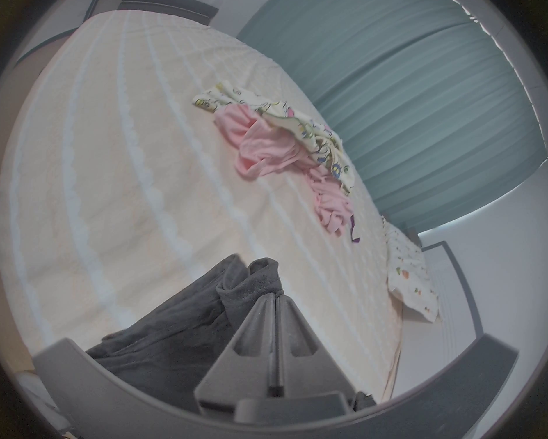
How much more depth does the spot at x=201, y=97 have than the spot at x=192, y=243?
2.4 in
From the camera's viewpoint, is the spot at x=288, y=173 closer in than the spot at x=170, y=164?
No
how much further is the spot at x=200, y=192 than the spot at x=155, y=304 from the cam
2.6 in
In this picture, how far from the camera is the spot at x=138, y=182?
4.7 in
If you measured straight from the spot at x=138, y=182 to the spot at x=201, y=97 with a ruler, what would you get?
7.6 in
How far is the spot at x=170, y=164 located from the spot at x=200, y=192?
2.0 in
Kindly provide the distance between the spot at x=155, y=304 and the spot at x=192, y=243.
2.6 in
